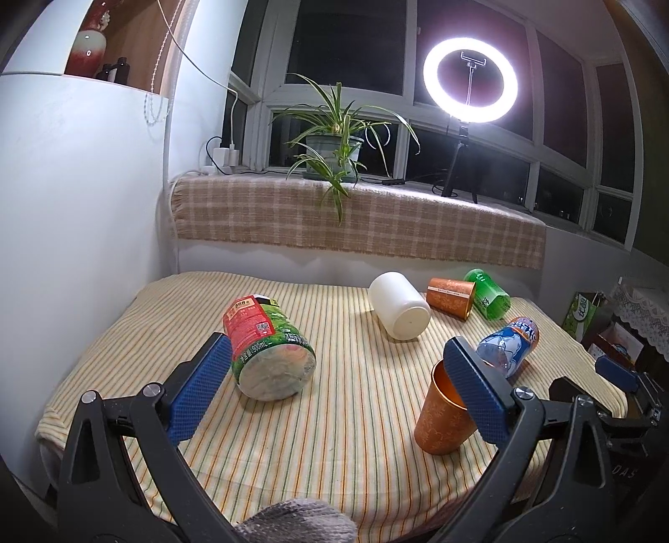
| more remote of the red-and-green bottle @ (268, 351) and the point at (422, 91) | the point at (422, 91) |
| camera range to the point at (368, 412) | 23.4cm |
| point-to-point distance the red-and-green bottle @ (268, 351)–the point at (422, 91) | 136.1cm |
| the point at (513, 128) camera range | 110.7cm |
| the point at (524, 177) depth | 121.9cm |
